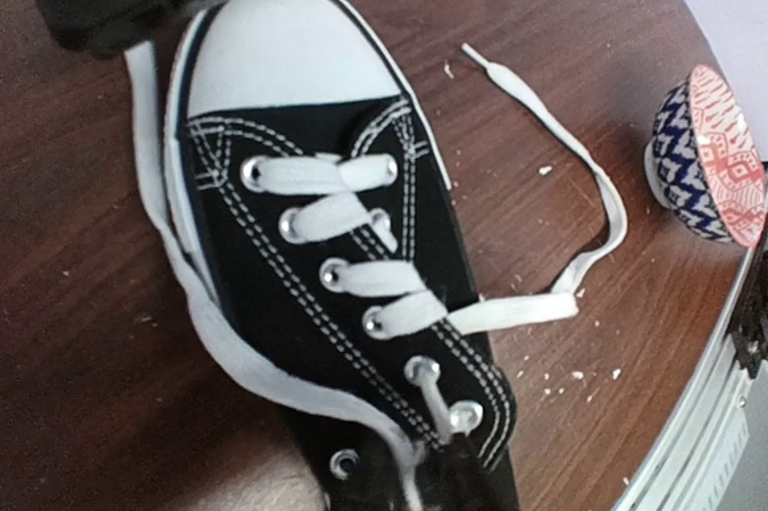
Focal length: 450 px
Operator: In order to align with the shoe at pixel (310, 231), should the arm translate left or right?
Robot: Easy: left.
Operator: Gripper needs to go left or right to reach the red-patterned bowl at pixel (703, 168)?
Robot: Right for the red-patterned bowl.
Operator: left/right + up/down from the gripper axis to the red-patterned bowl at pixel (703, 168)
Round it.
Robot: Move the gripper 15 centimeters right and 3 centimeters up.
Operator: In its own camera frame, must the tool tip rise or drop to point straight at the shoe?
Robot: The gripper should go up.
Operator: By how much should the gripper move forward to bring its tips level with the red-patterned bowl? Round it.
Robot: Looks like 13 centimeters.
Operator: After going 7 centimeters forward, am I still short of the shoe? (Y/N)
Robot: N
